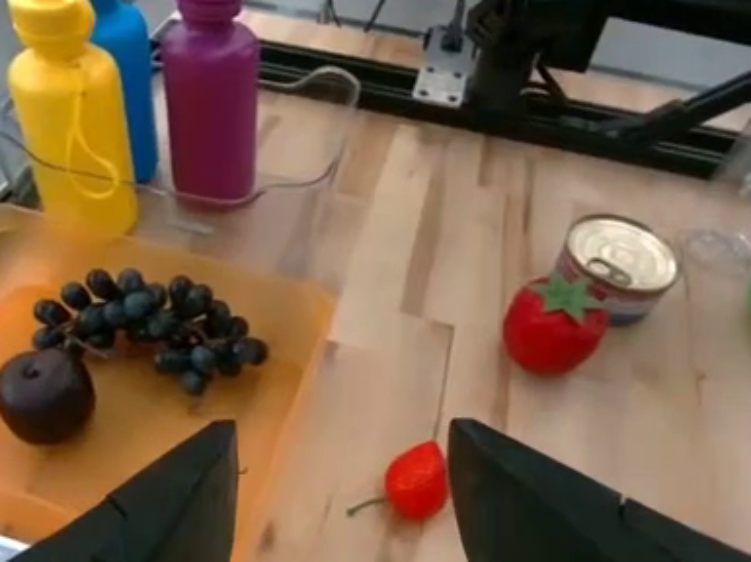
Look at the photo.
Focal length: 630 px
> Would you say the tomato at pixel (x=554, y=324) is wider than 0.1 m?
No
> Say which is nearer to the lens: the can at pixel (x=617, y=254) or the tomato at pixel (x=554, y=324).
The tomato
